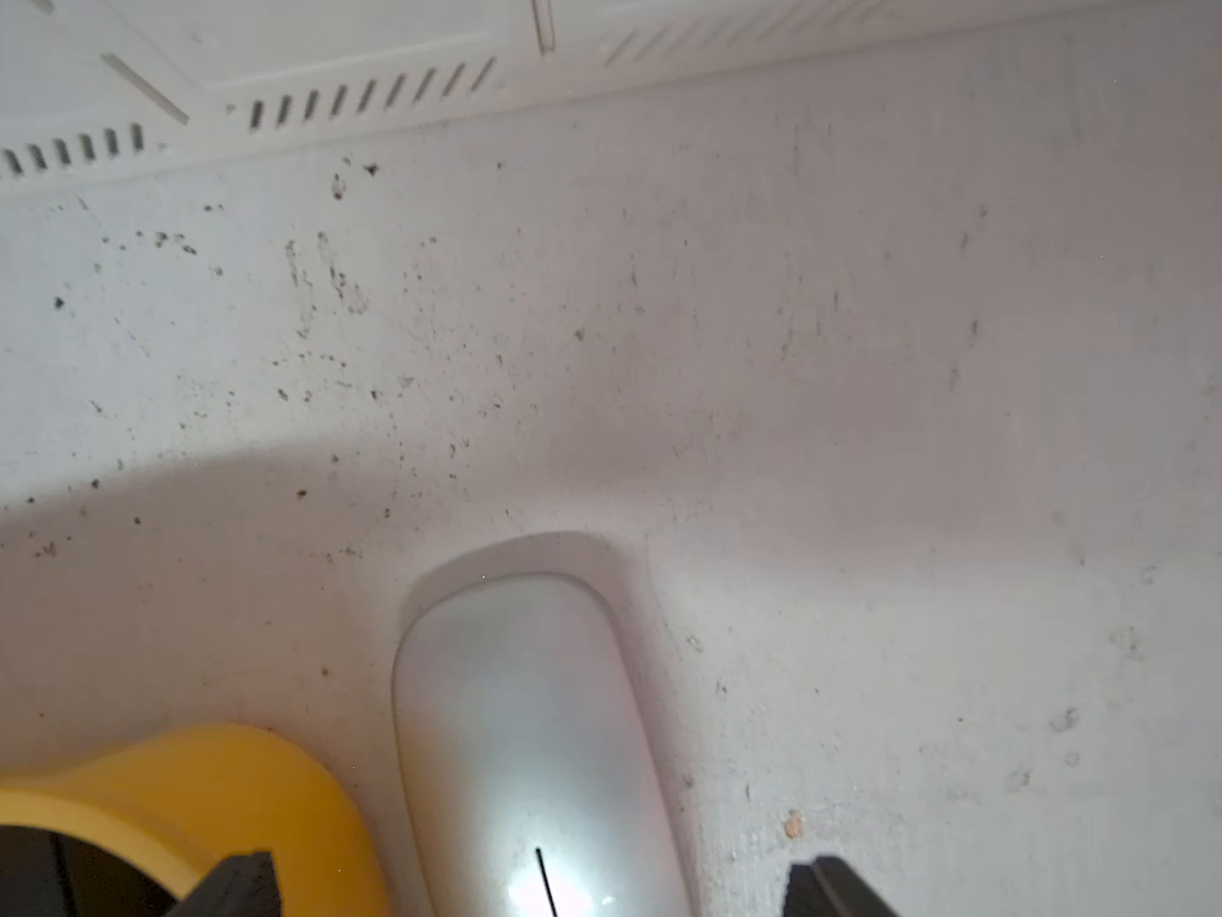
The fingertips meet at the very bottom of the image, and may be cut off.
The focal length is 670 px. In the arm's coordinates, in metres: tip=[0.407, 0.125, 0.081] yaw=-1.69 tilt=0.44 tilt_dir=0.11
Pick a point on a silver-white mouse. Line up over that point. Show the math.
Silver-white mouse: pixel (539, 818)
Going straight down, the gripper lands at: (575, 756)
Offset right in the image ≈ -0.008 m
Offset up in the image ≈ -0.012 m
Image right, in the arm's axes = (cos(yaw), sin(yaw)) = (cos(-1.69), sin(-1.69)) = (-0.119, -0.993)
Image up, in the arm's axes = (-sin(yaw), cos(yaw)) = (0.993, -0.119)
Move = offset right × image right + offset up × image up = -0.008 × (-0.119, -0.993) + (-0.012) × (0.993, -0.119) = (-0.011, 0.009) m
Target = tip + move = (0.407, 0.125) + (-0.011, 0.009) = (0.396, 0.134) m
Distance to move = √((-0.011)² + 0.009²) = 0.014 m
Lined up before moving (within 0.02 m)? 0.014 < 0.02, so yes
